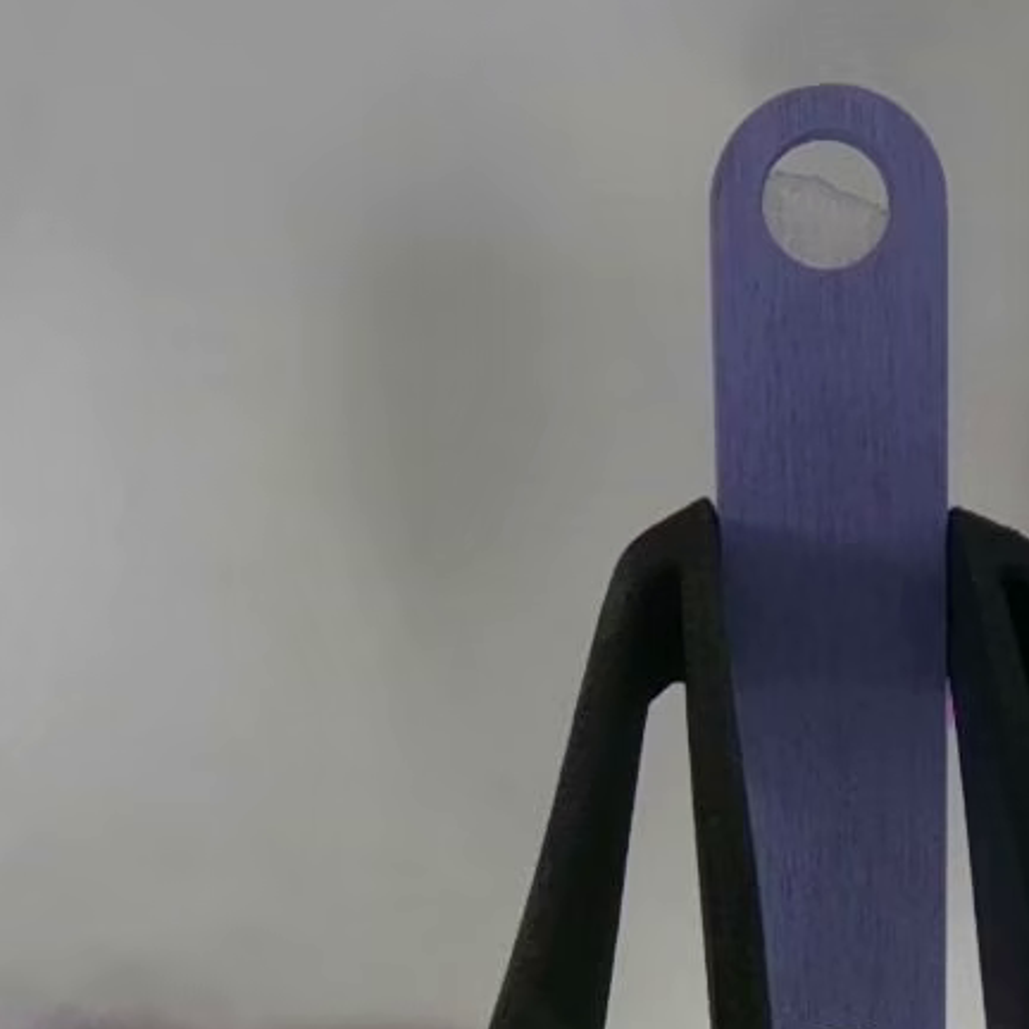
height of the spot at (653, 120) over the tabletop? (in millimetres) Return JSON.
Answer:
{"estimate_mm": 0}
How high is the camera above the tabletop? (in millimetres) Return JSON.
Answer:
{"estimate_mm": 170}
